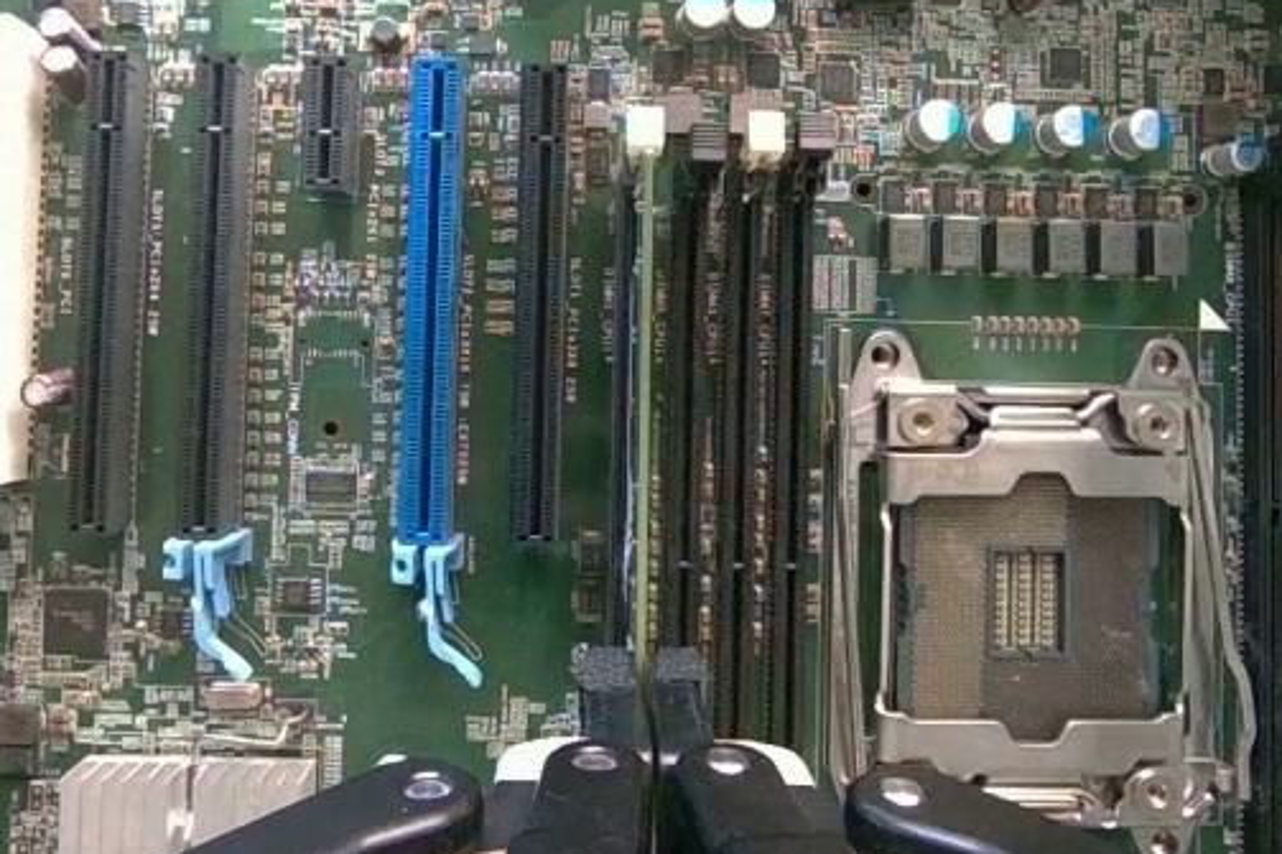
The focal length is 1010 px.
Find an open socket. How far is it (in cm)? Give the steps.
Pixel: (1036, 567)
Edge pixels: (831, 592), (1216, 602)
Size in the image = sqrt((1216 - 831)^2 + (602 - 592)^2) = 385 px
True size: about 7.7 cm
Depth = focal length * true size / size in the image = 1010 * 7.7 / 385 = 20.2 cm
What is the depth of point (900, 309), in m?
0.199
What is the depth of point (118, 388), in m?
0.186
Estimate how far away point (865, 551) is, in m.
0.194
